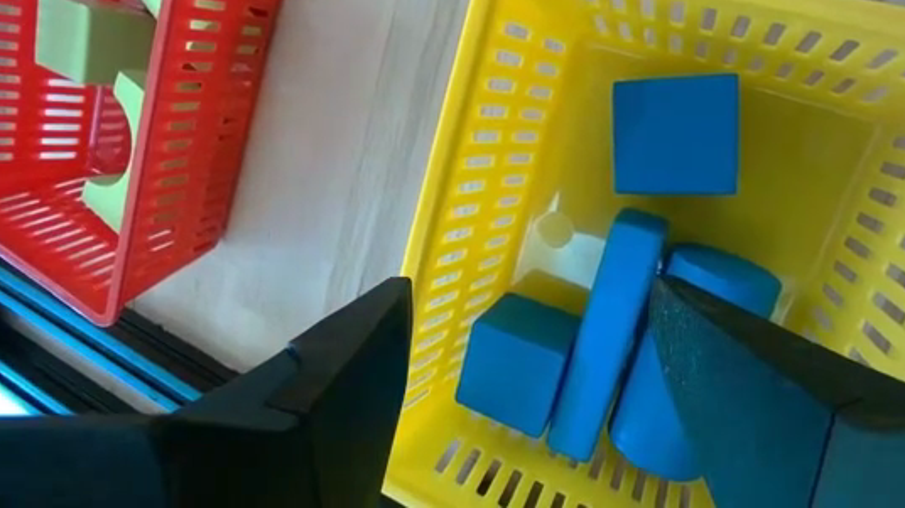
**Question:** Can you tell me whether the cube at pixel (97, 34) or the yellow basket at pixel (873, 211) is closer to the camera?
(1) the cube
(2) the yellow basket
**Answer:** (2) the yellow basket

